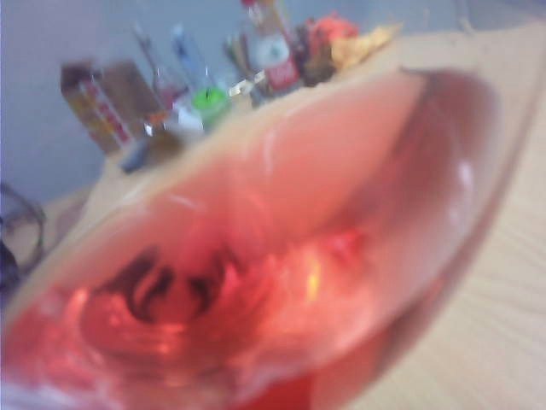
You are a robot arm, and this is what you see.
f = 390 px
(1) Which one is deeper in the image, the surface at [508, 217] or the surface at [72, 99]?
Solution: As for the surface at [72, 99] and the surface at [508, 217], the farther away is the surface at [72, 99].
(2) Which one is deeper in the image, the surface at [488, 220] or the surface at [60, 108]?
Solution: As for the surface at [60, 108] and the surface at [488, 220], the farther away is the surface at [60, 108].
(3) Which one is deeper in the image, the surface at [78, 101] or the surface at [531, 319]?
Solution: As for the surface at [531, 319] and the surface at [78, 101], the farther away is the surface at [78, 101].
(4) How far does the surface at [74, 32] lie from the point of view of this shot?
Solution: The photo places the surface at [74, 32] at a depth of 104.3 centimeters.
